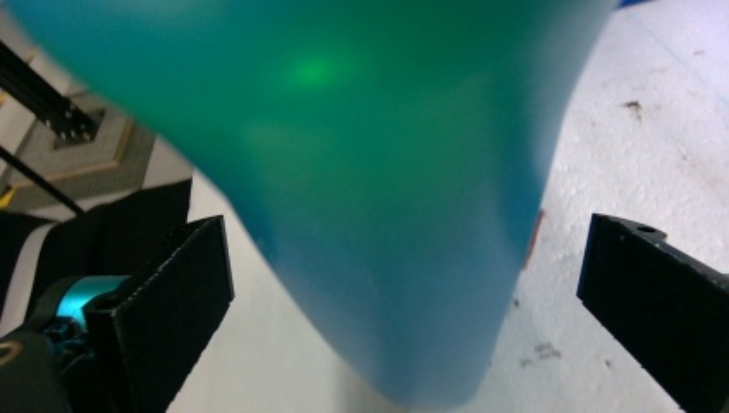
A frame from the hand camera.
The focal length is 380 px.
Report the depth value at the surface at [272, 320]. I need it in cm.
17.3 cm
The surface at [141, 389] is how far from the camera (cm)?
6.4 cm
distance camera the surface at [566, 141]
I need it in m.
0.196 m
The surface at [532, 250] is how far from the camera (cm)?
16.8 cm
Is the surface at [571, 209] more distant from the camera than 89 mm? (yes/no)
Yes
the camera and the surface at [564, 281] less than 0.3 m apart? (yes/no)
Yes
